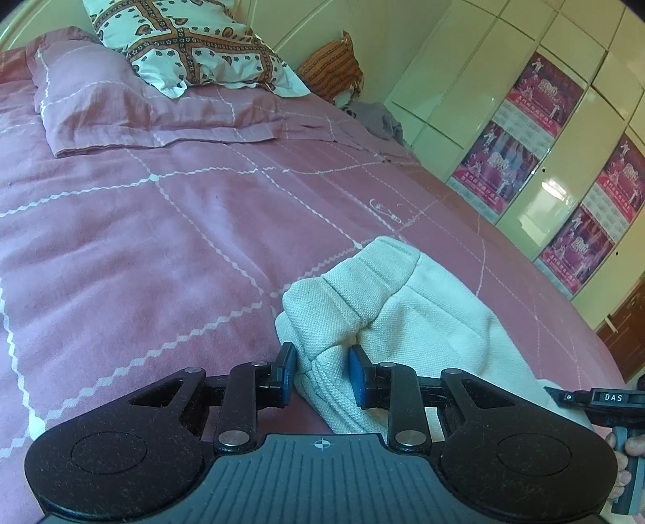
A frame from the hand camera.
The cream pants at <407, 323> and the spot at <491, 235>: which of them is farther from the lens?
I think the spot at <491, 235>.

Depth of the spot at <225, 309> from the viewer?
The camera is 16.1 centimeters from the spot at <225, 309>.

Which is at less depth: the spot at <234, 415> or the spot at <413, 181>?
The spot at <234, 415>.

